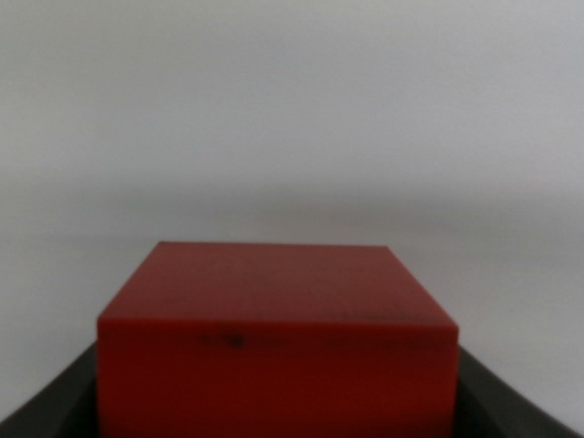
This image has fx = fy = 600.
Q: Based on this photo, what's the distance between the spot at [305, 381] and the red cube at pixel [276, 359]?
A: ~0.2 in
Q: Looking at this photo, what's the depth of the red cube at pixel [276, 359]?
A: 3.5 in.
Q: What is the distance between the camera and the spot at [47, 256]?
A: 6.8 in from the camera.
Q: Is it the spot at [305, 381] or the spot at [37, 368] that's closer to the camera?
A: Closer: the spot at [305, 381]
Q: i need the depth for the spot at [118, 116]
A: I'd say 6.5 in.
